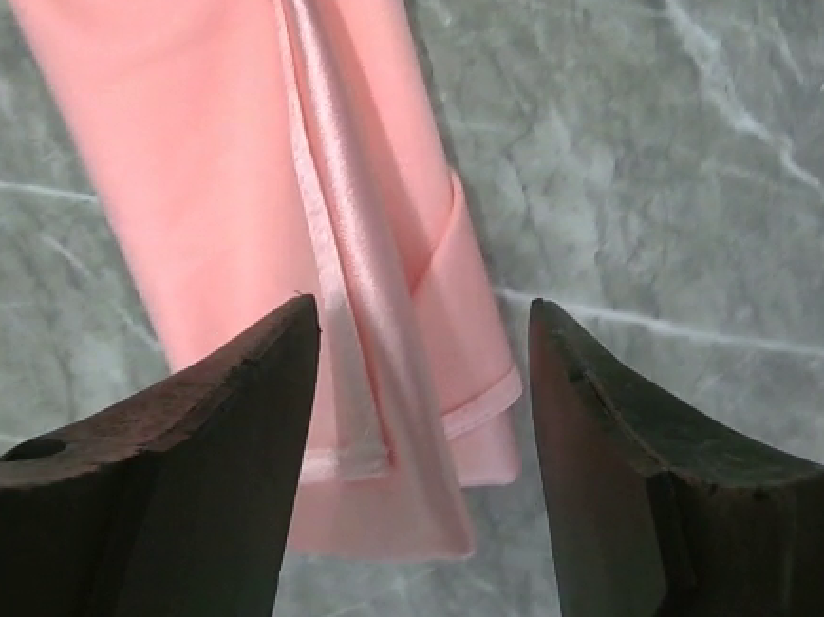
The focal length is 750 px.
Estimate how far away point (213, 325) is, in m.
0.188
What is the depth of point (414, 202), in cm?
18.8
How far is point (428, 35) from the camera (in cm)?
18.8
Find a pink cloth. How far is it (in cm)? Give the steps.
Pixel: (238, 92)
Opposite edges: (103, 201), (415, 58)
Size in pixels = √((415 − 103)² + (201 − 58)²) = 343 px
Real size ≈ 8.7 cm
Distance = focal length × real size ÷ size in pixels = 750 × 8.7 ÷ 343 = 19.0 cm
